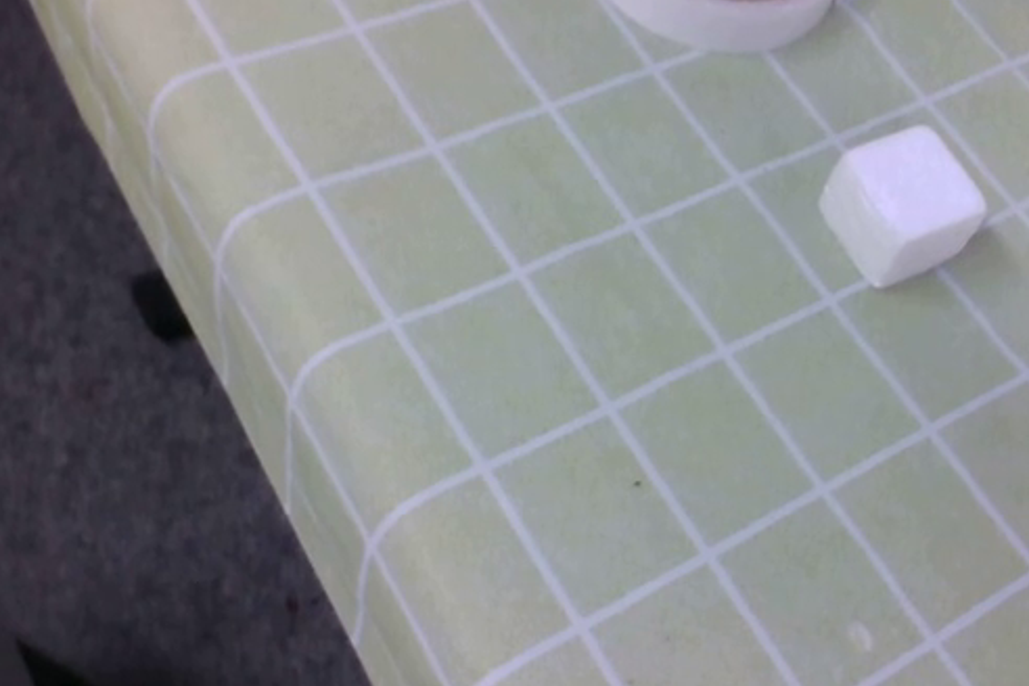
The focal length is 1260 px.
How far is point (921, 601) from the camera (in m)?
0.342
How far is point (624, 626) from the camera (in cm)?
32.0
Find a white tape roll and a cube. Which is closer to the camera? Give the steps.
White tape roll: pixel (689, 13), depth ≈ 41.3 cm
Cube: pixel (898, 201), depth ≈ 37.2 cm
Depths: 37.2 < 41.3
Closer: cube
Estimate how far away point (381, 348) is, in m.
0.343
